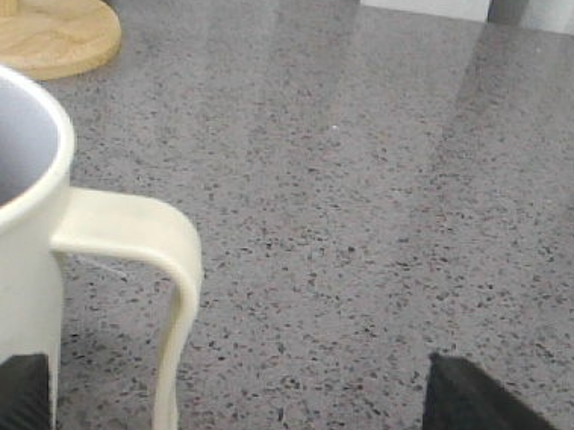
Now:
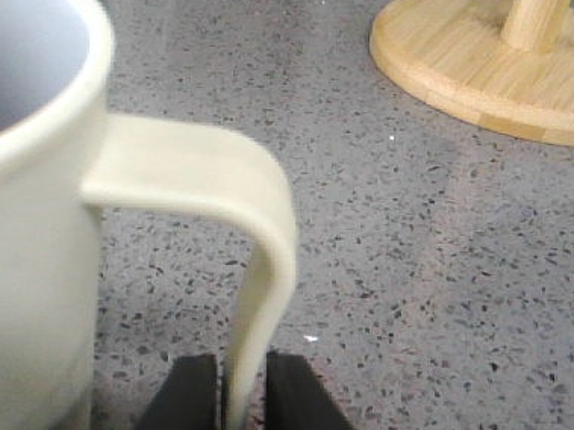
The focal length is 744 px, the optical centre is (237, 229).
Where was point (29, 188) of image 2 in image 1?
moved
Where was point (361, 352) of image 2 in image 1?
out of view
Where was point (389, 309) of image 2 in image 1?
out of view
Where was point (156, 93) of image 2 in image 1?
out of view
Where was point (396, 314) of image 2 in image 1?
out of view
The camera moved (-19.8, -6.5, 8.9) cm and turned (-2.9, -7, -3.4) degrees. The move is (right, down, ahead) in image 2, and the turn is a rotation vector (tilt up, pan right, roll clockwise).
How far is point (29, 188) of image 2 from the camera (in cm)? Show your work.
Same point in image 1: it moved, so can't triangulate
Depth by eye ≈ 7.5 cm
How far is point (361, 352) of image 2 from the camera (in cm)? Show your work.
Same point in image 1: out of view, so can't triangulate
Depth by eye ≈ 18.8 cm
